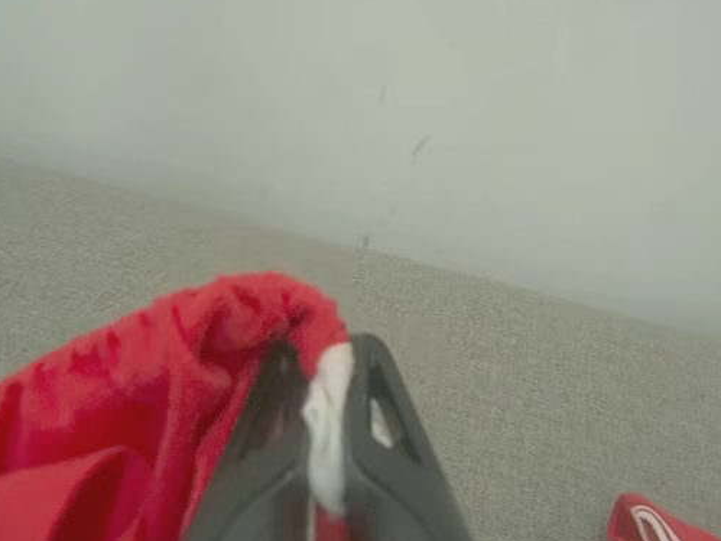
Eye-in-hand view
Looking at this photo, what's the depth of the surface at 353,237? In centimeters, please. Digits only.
57
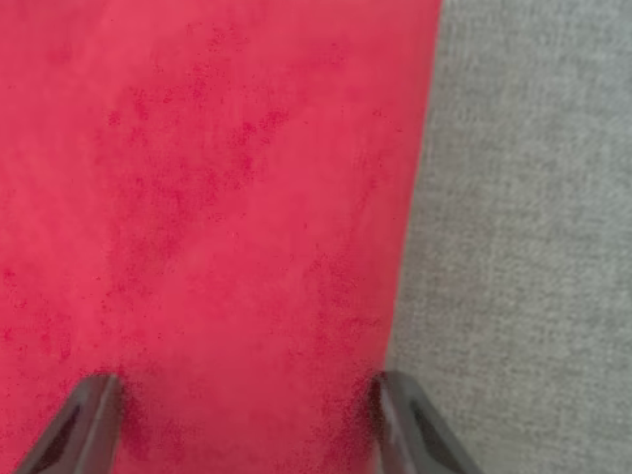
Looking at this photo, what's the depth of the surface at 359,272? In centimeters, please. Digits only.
10
